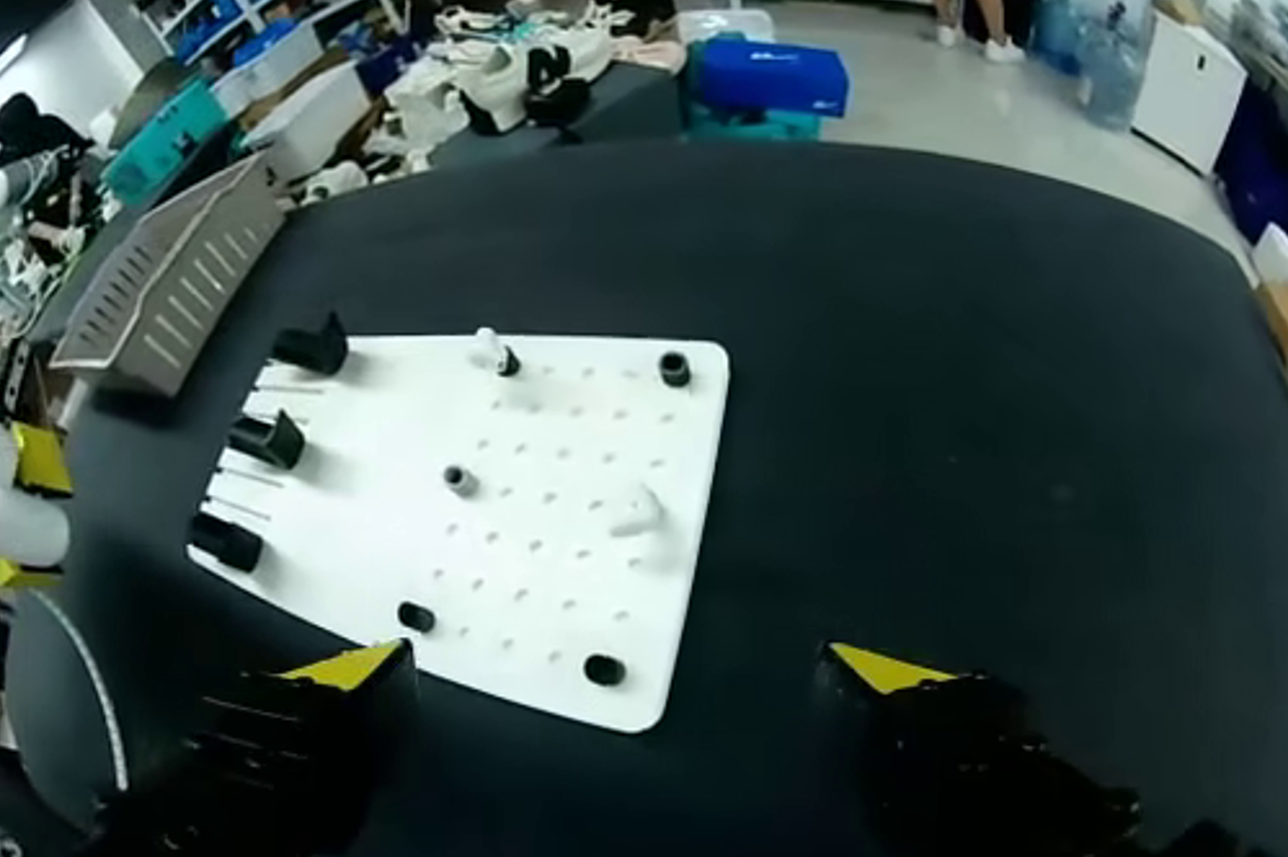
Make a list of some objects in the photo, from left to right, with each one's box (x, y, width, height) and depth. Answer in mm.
- white pegboard: [188, 336, 540, 397]; 210 mm
- white plastic peg: [472, 328, 47, 49]; 218 mm
- white plastic peg: [609, 485, 54, 52]; 201 mm
- blue storage box: [697, 39, 152, 77]; 971 mm

